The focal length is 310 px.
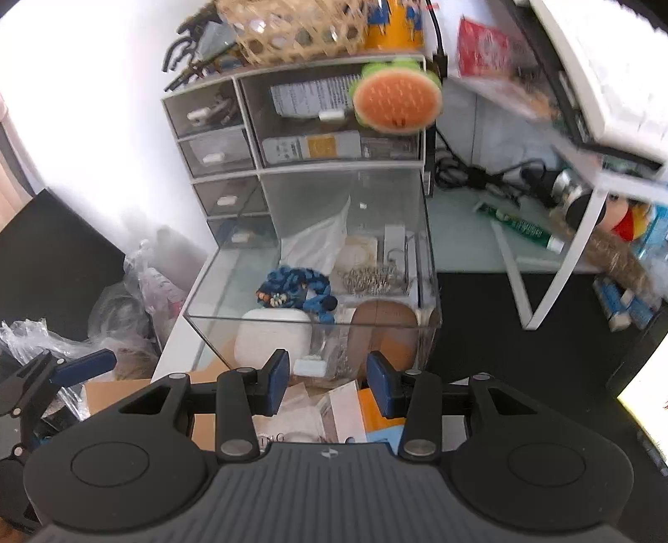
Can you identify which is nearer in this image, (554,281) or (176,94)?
(554,281)

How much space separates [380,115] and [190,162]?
18.4cm

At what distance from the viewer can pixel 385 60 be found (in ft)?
0.60

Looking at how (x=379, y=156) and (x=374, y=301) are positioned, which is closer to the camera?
(x=374, y=301)

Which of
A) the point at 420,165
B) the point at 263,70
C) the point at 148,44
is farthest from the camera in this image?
the point at 148,44

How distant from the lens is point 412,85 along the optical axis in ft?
0.57

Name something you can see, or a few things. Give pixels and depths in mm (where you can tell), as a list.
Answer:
- blue braided cord (298,288)
- brown case (384,322)
- white earbud case (273,339): 172 mm
- clear drawer (317,317)
- small metal chain (371,278)

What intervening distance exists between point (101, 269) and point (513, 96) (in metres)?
0.77

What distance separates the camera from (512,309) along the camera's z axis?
238 millimetres

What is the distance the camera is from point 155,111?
37.0cm

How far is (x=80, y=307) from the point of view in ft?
1.56

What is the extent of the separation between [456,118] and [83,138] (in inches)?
24.68

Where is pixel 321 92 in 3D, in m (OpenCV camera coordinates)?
(-0.009, -0.141, 0.214)

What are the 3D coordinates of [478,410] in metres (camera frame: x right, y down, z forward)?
(0.036, 0.034, 0.066)

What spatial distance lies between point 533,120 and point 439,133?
6.69 inches

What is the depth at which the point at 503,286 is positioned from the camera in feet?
0.84

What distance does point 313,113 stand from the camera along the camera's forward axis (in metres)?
0.23

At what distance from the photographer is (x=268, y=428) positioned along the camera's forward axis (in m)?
0.19
